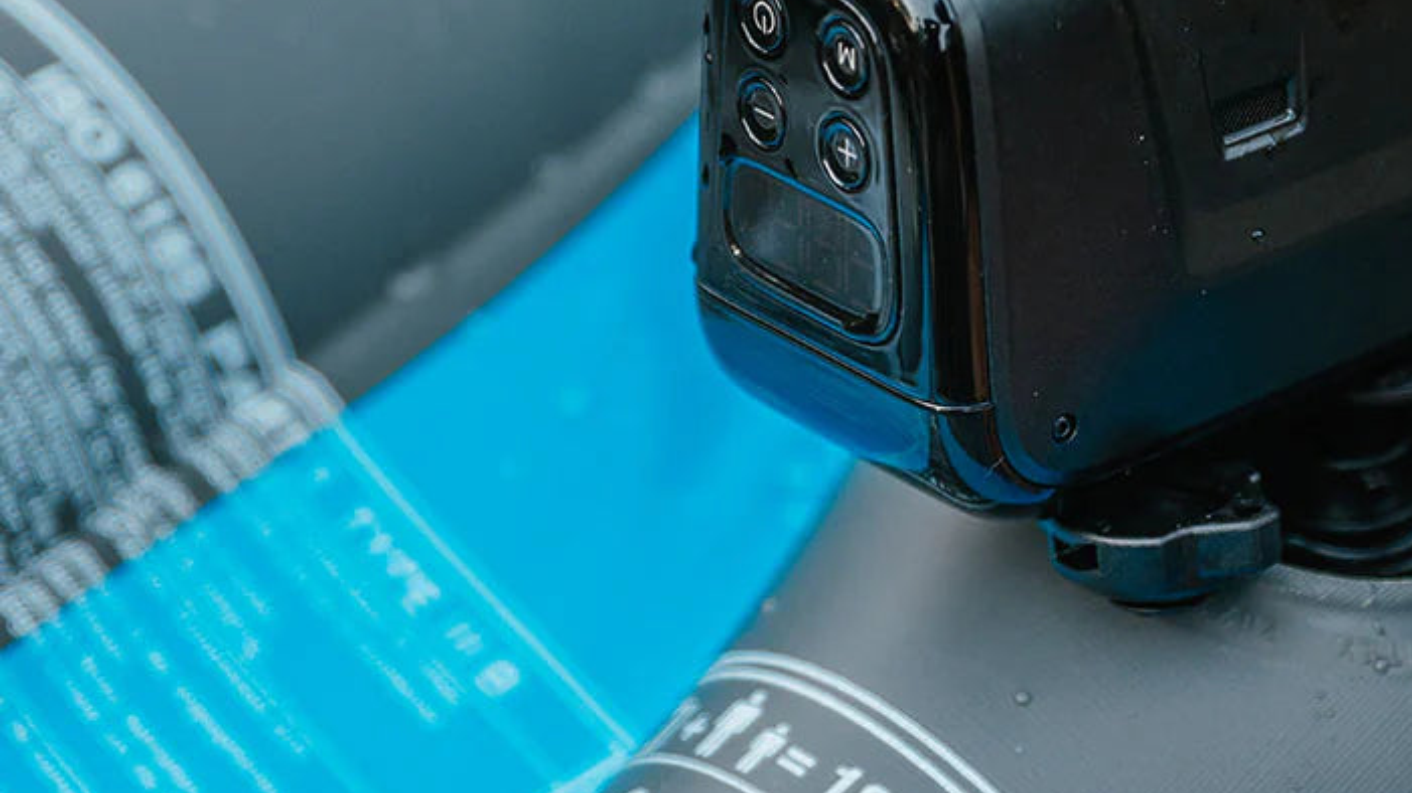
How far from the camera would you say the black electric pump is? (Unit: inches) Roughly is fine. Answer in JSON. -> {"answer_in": 23}
